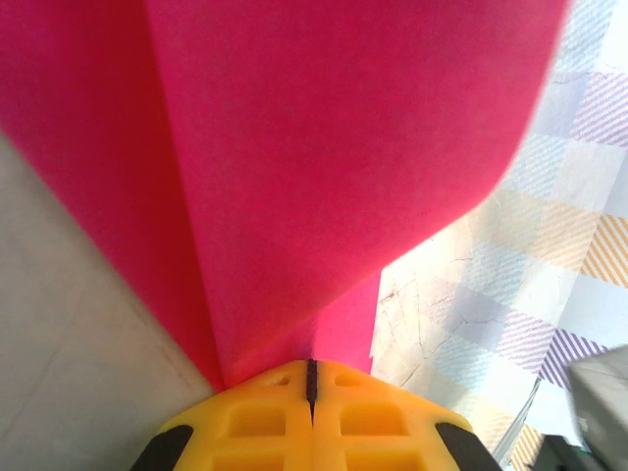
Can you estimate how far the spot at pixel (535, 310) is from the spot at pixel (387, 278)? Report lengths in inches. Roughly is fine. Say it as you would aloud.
Eleven inches.
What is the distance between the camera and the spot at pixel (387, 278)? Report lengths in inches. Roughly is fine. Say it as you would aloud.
Four inches.
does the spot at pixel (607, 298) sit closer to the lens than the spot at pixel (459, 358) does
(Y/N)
N.
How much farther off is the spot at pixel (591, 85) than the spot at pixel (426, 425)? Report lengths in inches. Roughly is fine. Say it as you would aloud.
Six inches.
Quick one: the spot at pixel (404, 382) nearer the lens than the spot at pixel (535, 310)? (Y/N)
Y.
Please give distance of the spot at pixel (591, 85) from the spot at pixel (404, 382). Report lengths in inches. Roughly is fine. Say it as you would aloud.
Eight inches.
